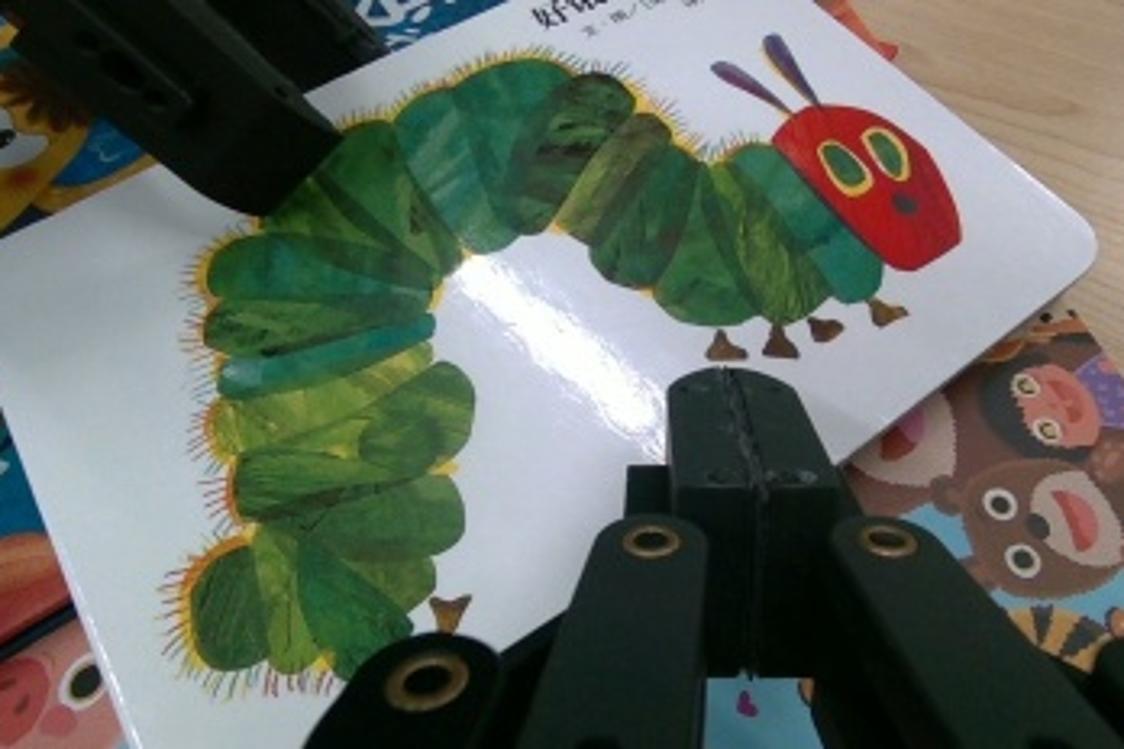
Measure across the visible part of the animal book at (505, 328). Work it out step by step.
Actual size ≈ 17.0 cm
Edges: (58, 546), (947, 114)
Size in pixels = √((947 - 58)² + (546 - 114)²) = 988 px
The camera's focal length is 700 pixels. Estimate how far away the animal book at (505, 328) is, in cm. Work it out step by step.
Distance from the camera = focal length · actual size / size in pixels = 700 · 17.0 / 988 = 12.0 cm
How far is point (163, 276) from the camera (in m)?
0.12
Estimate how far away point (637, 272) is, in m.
0.12
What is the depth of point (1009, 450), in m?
0.13
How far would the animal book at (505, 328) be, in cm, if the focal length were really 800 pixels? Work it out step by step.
Distance from the camera = focal length · actual size / size in pixels = 800 · 17.0 / 988 = 13.8 cm
